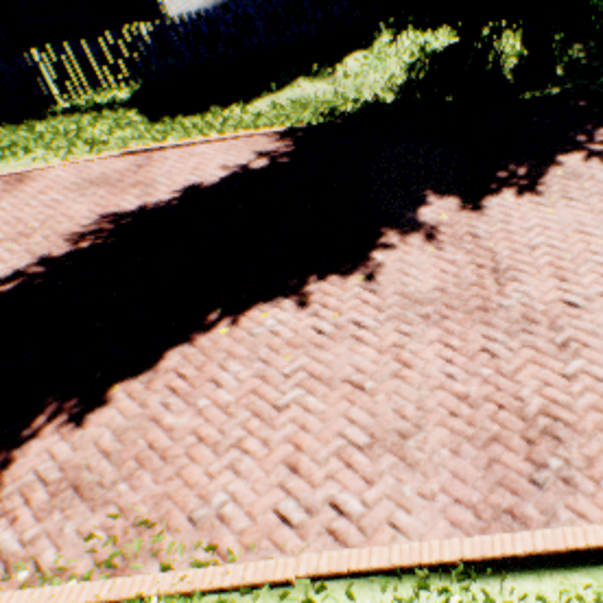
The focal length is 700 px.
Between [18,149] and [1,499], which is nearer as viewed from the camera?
[1,499]

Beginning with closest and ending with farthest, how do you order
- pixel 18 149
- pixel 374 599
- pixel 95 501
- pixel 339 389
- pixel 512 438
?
pixel 374 599 < pixel 512 438 < pixel 95 501 < pixel 339 389 < pixel 18 149

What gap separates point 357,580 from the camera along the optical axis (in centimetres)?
481

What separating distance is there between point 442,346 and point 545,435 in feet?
5.32

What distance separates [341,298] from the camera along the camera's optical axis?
7.99 m

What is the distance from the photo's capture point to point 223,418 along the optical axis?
21.7 feet

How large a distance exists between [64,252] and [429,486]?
7.20 meters

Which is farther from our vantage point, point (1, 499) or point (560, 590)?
point (1, 499)

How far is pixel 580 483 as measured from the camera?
4.92 meters

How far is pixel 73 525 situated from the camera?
593 cm

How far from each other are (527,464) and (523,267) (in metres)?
3.09

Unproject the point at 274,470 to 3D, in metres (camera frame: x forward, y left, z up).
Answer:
(5.88, 0.17, -1.40)

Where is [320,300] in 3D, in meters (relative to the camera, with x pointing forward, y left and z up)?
(8.05, -0.28, 0.00)

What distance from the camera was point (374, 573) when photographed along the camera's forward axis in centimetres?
477

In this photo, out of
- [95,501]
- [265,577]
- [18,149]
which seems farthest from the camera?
[18,149]

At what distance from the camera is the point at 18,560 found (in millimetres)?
5764

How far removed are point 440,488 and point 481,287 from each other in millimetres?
2951

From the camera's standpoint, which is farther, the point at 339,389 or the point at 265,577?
the point at 339,389

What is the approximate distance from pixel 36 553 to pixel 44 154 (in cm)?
1122

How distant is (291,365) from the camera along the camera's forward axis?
709 centimetres

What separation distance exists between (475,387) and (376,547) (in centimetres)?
189

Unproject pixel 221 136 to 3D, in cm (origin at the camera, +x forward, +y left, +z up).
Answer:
(1393, 132, 308)

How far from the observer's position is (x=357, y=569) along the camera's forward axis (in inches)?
188
